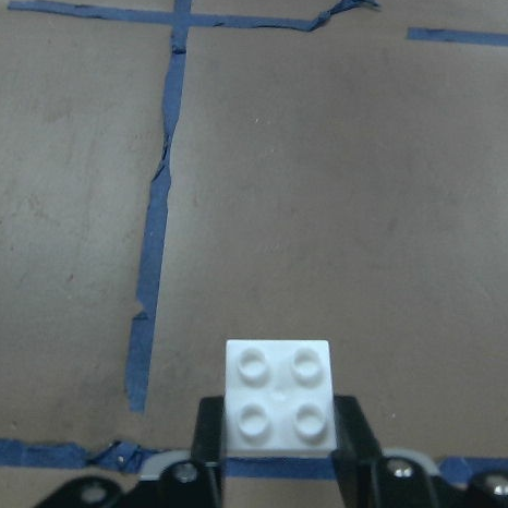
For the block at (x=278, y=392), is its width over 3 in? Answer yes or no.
No.

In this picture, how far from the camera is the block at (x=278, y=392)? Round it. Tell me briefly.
The distance from the camera to the block at (x=278, y=392) is 15 cm.

